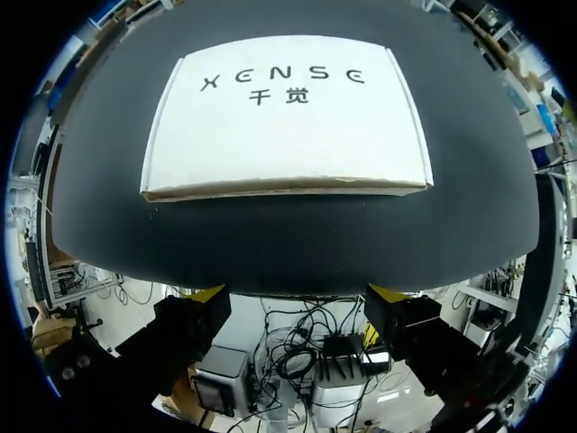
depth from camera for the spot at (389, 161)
9.7cm
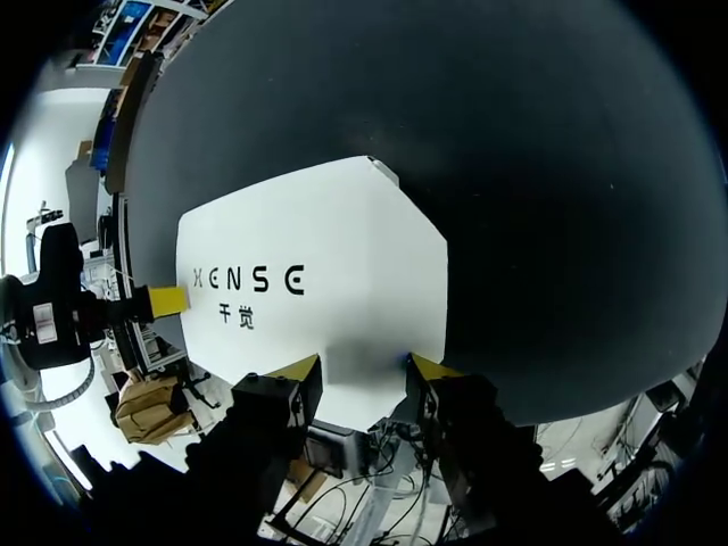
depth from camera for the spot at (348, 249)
11.5cm
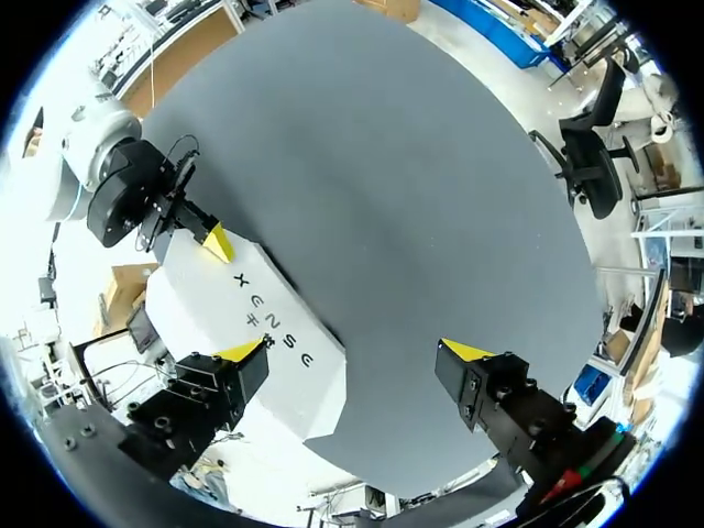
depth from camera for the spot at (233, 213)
31.4cm
